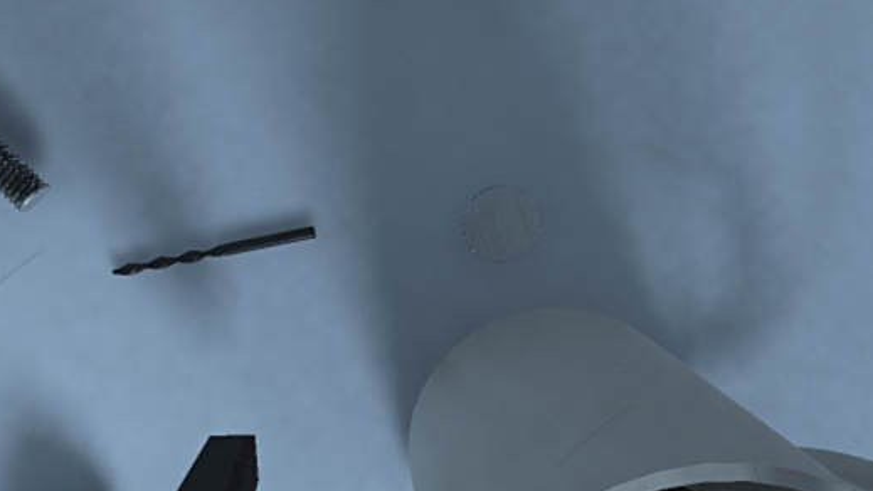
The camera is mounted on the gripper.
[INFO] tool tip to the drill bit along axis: 2.2 cm
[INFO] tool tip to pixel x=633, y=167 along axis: 2.6 cm
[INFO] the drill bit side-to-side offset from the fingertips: Left by 4.9 cm
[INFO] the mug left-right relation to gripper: Right
